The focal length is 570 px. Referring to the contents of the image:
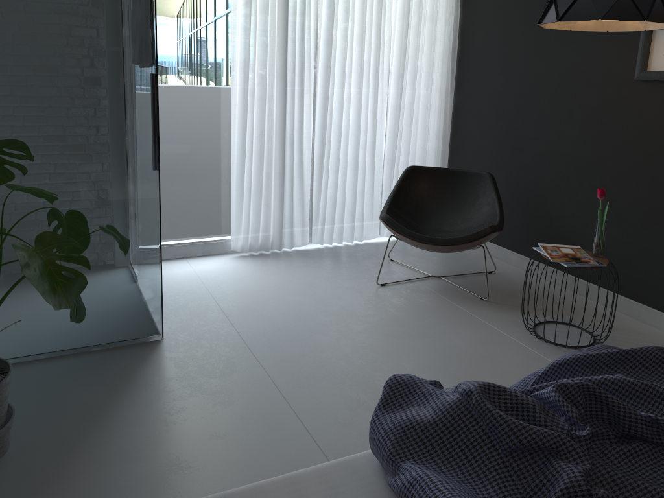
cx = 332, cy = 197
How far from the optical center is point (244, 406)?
7.43 ft

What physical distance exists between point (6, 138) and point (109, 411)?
3.84 ft

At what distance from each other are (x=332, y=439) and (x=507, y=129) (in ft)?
9.04

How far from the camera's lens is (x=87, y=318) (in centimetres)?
263

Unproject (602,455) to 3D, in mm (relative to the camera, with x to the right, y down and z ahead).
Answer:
(576, 548, 1218)

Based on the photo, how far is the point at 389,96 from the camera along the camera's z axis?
437cm

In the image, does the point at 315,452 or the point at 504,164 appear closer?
the point at 315,452

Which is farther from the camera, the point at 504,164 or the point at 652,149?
the point at 504,164

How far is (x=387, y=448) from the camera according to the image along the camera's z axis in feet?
3.91

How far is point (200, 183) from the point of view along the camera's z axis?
400 cm

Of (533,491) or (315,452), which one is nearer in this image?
(533,491)

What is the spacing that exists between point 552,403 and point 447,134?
3.59 metres

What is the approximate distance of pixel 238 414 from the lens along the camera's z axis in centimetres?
221

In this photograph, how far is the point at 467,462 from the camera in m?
1.14

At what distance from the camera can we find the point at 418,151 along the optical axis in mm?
4627

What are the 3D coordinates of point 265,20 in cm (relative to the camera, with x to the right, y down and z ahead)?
(-44, -118, 381)

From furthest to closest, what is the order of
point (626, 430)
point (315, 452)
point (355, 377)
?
1. point (355, 377)
2. point (315, 452)
3. point (626, 430)

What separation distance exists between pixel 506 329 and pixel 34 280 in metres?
2.39

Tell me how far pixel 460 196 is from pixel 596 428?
9.12 feet

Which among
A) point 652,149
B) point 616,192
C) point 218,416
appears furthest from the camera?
point 616,192

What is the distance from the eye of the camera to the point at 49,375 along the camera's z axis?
2.43m

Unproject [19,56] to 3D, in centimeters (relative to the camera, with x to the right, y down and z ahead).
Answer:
(-125, -57, 229)

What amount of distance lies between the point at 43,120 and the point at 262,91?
5.70 ft
